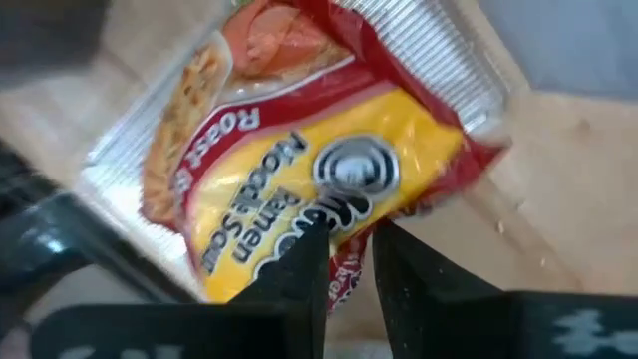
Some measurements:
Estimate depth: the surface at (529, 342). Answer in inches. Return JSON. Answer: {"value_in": 1.5}
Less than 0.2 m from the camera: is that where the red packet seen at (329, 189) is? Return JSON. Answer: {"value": true}
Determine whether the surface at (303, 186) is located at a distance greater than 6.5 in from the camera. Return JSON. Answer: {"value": false}
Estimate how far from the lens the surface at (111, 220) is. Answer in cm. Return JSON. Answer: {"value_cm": 20.1}
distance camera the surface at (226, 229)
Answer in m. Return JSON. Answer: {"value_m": 0.109}
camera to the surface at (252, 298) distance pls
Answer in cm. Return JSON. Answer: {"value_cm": 5.8}
